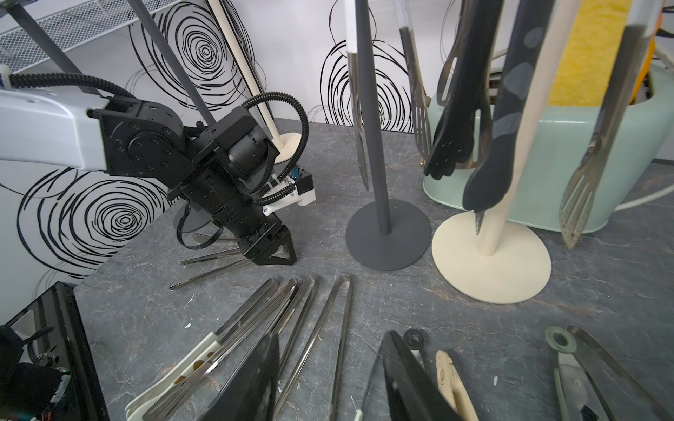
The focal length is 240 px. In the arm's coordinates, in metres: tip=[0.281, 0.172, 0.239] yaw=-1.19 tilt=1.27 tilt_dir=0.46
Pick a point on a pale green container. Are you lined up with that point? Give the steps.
Pale green container: at (567, 123)
Going straight down, the gripper lands: below the picture
Offset right in the picture ≈ 0.226 m
Offset up in the picture ≈ 0.193 m
Picture right, in the arm's axes = (cos(yaw), sin(yaw)) = (cos(-1.19), sin(-1.19)) = (0.372, -0.928)
Picture up, in the arm's axes = (-sin(yaw), cos(yaw)) = (0.928, 0.372)
Move = offset right · picture right + offset up · picture up = 0.226 · (0.372, -0.928) + 0.193 · (0.928, 0.372) = (0.263, -0.138) m
New position = tip + move = (0.281, 0.172) + (0.263, -0.138) = (0.544, 0.034) m
Distance to move = √(0.263² + (-0.138)²) = 0.297 m
Lined up (within 0.02 m)? 0.297 ≥ 0.02, so no
